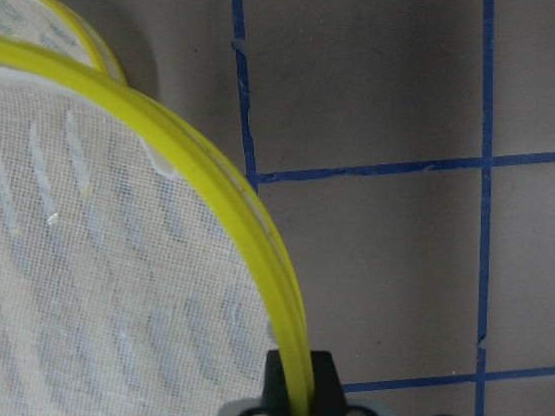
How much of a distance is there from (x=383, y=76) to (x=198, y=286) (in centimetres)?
31.1

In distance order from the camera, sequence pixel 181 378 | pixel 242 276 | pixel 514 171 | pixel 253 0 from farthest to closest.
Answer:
pixel 514 171
pixel 253 0
pixel 181 378
pixel 242 276

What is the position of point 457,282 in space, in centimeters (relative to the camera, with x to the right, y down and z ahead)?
(18.8, 7.8, 49.4)

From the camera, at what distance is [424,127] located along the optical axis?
462 millimetres

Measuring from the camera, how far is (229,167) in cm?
14.6

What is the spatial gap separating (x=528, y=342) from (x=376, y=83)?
324mm

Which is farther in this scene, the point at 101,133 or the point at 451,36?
the point at 451,36

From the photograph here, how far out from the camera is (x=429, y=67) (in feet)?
1.483

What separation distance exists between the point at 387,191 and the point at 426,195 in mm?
39

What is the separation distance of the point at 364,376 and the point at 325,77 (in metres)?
0.317

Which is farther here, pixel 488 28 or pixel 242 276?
pixel 488 28

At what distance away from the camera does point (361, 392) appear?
20.15 inches

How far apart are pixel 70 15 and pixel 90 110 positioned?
0.214 meters

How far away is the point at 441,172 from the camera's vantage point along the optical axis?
47.1 cm

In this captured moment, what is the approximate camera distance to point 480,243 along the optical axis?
0.487 meters

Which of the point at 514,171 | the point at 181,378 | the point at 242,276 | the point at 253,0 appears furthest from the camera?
the point at 514,171

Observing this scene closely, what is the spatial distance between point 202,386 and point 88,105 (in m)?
0.151

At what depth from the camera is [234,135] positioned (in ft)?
1.489

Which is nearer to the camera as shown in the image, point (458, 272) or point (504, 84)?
point (504, 84)

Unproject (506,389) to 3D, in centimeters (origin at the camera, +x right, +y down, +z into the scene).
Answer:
(25.3, 20.1, 52.1)

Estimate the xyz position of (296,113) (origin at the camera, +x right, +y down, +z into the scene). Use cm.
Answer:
(1.8, -9.1, 45.3)

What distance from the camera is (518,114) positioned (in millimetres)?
465

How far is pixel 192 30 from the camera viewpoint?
1.425 feet
